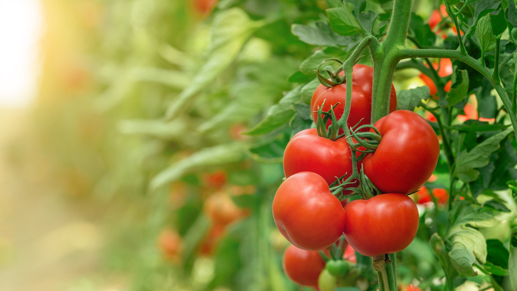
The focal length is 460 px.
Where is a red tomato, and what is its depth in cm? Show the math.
Location: (357, 97)
Edge pixels: (310, 105), (394, 88)
Size in the image = sqrt((394 - 310)^2 + (105 - 88)^2) = 86 px
Physical size: about 8.0 cm
Distance = focal length * physical size / size in the image = 460 * 8.0 / 86 = 42.8 cm
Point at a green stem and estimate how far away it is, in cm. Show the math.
Location: (496, 60)
Edge pixels: (495, 81), (499, 35)
Size in the image = sqrt((499 - 495)^2 + (81 - 35)^2) = 46 px
Physical size: about 4.0 cm
Distance = focal length * physical size / size in the image = 460 * 4.0 / 46 = 40.0 cm
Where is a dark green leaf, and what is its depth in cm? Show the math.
Location: (477, 127)
Edge pixels: (444, 127), (509, 125)
Size in the image = sqrt((509 - 444)^2 + (127 - 125)^2) = 65 px
Physical size: about 6.7 cm
Distance = focal length * physical size / size in the image = 460 * 6.7 / 65 = 47.4 cm
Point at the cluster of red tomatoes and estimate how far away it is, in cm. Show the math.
Location: (334, 161)
Edge pixels: (292, 279), (395, 92)
Size in the image = sqrt((395 - 292)^2 + (279 - 92)^2) = 213 px
Physical size: about 18.0 cm
Distance = focal length * physical size / size in the image = 460 * 18.0 / 213 = 38.9 cm
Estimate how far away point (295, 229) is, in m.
0.387
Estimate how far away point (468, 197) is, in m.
0.510
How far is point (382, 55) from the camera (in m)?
0.407
